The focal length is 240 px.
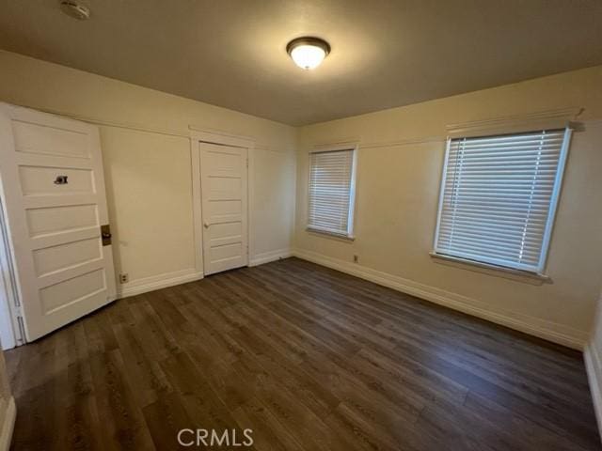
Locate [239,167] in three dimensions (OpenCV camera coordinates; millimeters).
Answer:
(-1005, -944, 3871)

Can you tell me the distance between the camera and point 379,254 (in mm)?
3645

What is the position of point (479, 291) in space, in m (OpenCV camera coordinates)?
(2.08, 0.77, 2.76)

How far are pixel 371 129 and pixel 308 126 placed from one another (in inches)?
53.4

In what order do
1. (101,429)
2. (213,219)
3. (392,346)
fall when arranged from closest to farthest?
(101,429) → (392,346) → (213,219)

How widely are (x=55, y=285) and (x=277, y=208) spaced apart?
10.3 ft

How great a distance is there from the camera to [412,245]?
3.29 m

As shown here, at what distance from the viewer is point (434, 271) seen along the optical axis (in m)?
3.11

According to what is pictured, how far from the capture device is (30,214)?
6.75 ft

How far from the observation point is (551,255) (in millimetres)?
2326

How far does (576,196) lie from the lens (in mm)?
2186

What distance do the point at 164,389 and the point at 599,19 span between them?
3.80 m

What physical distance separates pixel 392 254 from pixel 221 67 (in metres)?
3.14

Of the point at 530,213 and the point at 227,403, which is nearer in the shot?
the point at 227,403

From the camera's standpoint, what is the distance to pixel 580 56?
6.32 ft

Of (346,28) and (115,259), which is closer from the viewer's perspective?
(346,28)

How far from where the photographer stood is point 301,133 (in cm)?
462

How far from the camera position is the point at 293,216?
16.1ft

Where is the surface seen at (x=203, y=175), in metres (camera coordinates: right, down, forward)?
(-1.43, -0.74, 3.47)

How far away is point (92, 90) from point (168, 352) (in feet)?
9.27

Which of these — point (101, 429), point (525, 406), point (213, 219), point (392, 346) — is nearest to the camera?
point (101, 429)

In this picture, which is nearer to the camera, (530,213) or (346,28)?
(346,28)

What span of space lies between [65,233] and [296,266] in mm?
3096
